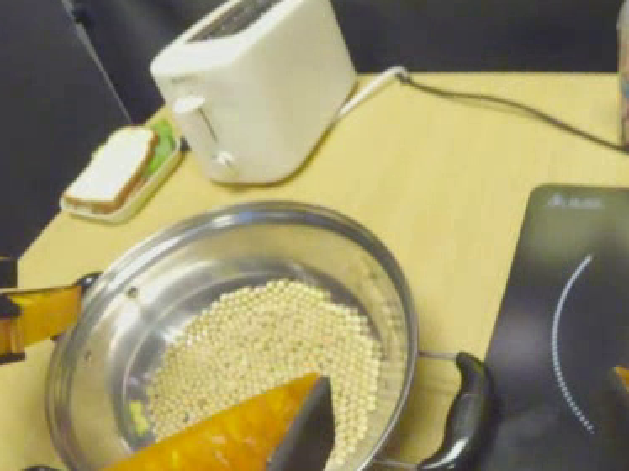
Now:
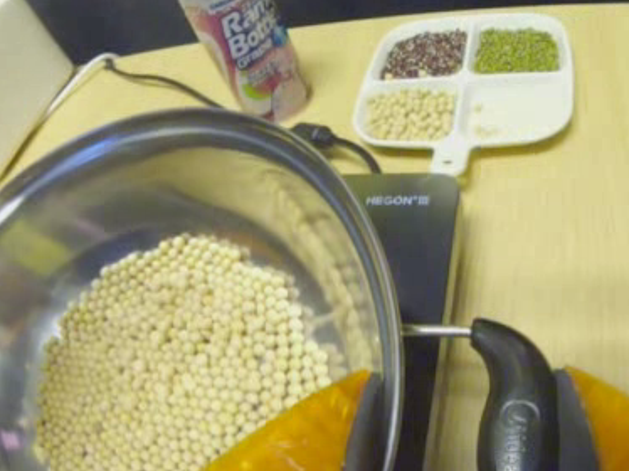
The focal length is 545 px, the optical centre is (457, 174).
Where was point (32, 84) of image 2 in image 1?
[331, 82]
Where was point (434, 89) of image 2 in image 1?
out of view
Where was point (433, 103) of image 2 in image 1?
out of view
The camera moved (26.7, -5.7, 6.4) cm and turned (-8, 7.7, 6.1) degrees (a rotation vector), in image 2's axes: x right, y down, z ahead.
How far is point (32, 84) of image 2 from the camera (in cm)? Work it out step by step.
Same point in image 1: (331, 82)
Lens distortion: too large to triangulate
Depth by eye ≈ 48.8 cm
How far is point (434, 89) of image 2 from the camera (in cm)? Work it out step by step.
Same point in image 1: out of view, so can't triangulate
Depth by eye ≈ 39.2 cm
